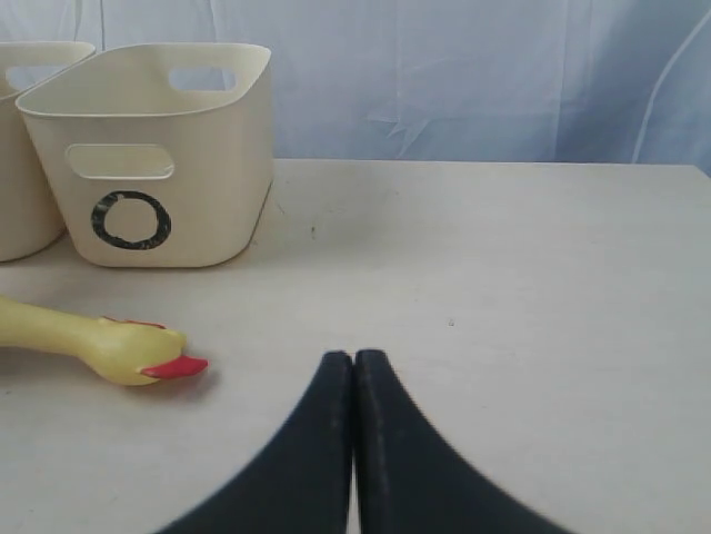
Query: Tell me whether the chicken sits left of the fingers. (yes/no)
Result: yes
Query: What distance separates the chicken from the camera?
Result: From the viewpoint of this photo, the chicken is 34.9 centimetres away.
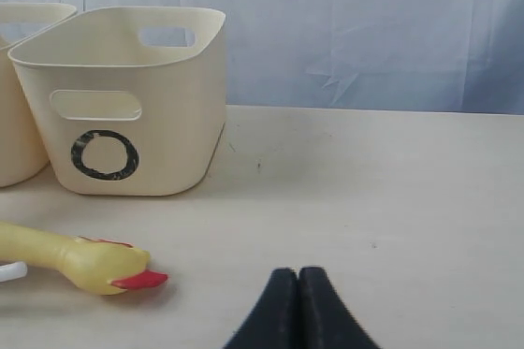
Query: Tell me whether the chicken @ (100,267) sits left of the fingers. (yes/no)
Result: yes
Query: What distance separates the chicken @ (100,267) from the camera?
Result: From the viewpoint of this photo, the chicken @ (100,267) is 34.8 centimetres away.
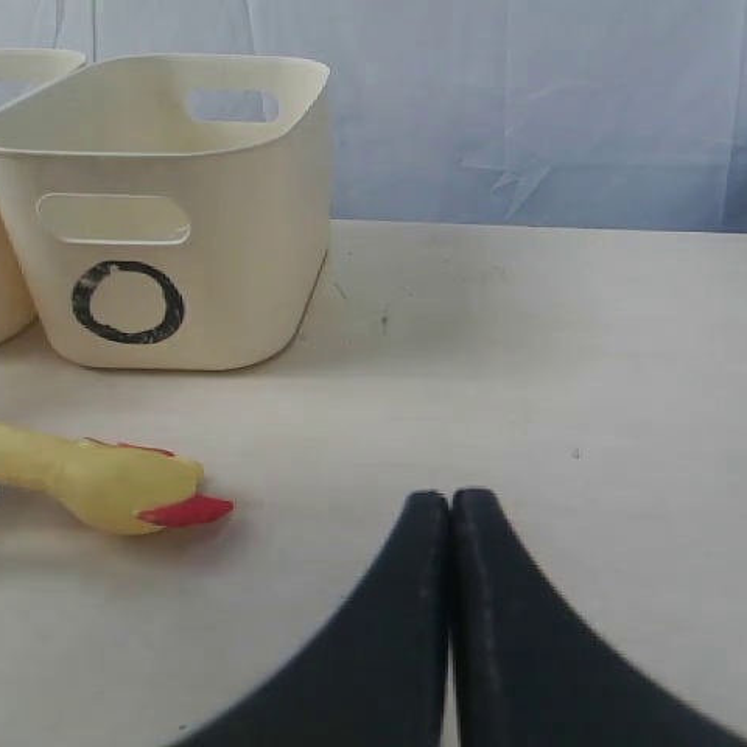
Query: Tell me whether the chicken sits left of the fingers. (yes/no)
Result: yes
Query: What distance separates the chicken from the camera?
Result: From the viewpoint of this photo, the chicken is 34.7 centimetres away.
